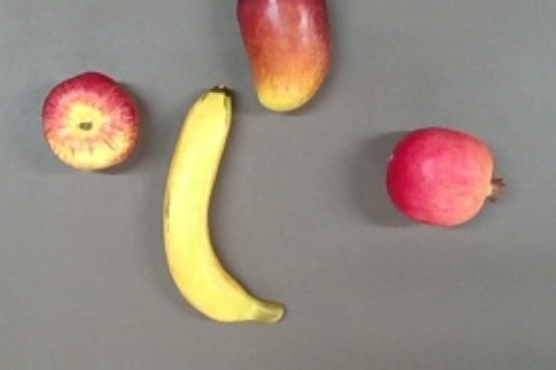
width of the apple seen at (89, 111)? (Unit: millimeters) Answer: 71
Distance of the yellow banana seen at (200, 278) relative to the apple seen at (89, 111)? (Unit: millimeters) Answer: 152
